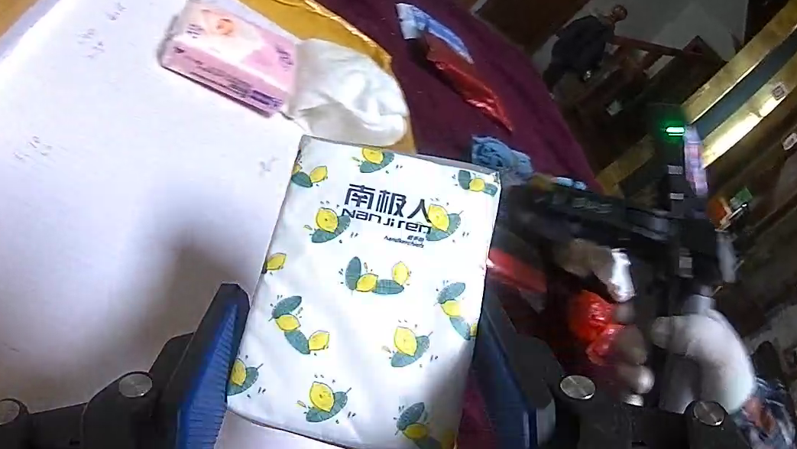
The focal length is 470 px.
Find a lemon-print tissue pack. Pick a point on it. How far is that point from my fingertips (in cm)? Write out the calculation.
Where the fingertips would meet: at (353, 293), depth ~ 13.1 cm
Lemon-print tissue pack: at (370, 294), depth ~ 10.7 cm
Ahead = object depth - fingertip depth = 10.7 - 13.1 = -2.4 cm
Right of the fingertips ~ 0.4 cm
Down from the fingertips ~ -0.6 cm
Total distance = sqrt(ahead**2 + right**2 + down**2) = sqrt((-2.4)**2 + 0.4**2 + (-0.6)**2) = 2.5 cm
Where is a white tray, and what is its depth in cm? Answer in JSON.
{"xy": [18, 195], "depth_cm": 14.7}
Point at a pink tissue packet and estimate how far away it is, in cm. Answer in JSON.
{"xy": [232, 53], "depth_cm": 24.8}
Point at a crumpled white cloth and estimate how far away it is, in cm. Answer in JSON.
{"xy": [354, 99], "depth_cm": 28.1}
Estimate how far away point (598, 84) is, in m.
3.360
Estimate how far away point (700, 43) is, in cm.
408.9
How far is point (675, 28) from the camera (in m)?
4.381
